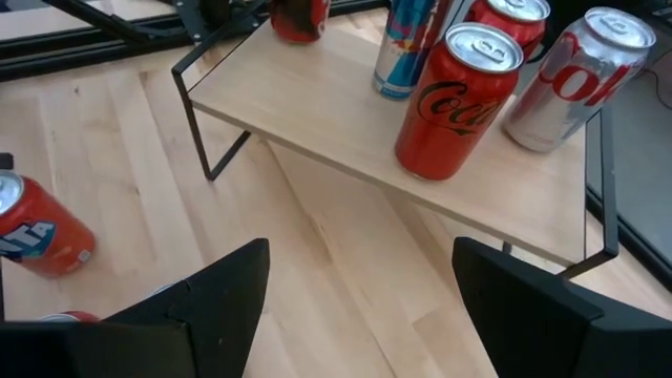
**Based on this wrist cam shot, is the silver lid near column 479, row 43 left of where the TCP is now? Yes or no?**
no

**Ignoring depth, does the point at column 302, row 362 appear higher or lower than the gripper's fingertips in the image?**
lower

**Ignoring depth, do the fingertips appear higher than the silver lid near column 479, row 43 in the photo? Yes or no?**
no

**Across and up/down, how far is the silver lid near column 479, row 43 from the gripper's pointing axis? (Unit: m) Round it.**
0.09 m right and 0.07 m up

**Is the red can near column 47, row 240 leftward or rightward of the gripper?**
left

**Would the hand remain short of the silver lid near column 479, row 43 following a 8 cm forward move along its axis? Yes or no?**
yes

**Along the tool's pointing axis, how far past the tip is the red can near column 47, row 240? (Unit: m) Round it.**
about 0.19 m

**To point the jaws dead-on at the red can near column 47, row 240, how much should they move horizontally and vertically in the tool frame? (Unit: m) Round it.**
0.29 m left and 0.10 m down

